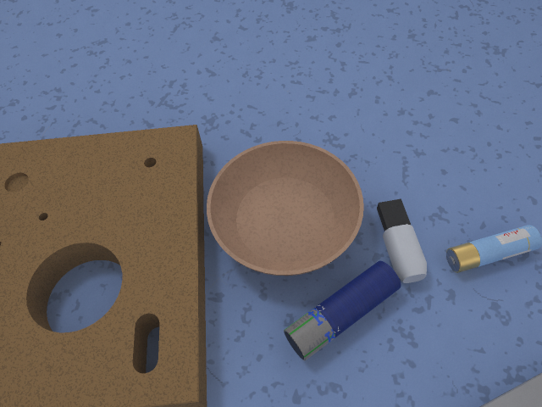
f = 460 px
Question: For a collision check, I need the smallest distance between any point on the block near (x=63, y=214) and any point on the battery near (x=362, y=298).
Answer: 1.6 inches

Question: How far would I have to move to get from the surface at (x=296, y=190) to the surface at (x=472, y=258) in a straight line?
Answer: 4.2 inches

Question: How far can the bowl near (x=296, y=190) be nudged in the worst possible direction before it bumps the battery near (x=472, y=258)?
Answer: 2.1 inches

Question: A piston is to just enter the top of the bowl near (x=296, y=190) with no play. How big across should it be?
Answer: 3.3 inches

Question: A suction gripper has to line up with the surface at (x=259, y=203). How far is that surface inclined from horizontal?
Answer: 0 degrees

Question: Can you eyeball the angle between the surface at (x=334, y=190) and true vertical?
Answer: 43 degrees

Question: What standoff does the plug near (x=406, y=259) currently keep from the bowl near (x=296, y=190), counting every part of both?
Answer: 0.6 inches

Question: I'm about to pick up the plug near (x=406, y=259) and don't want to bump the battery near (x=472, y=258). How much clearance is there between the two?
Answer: 0.6 inches

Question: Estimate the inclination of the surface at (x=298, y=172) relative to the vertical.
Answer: 46 degrees

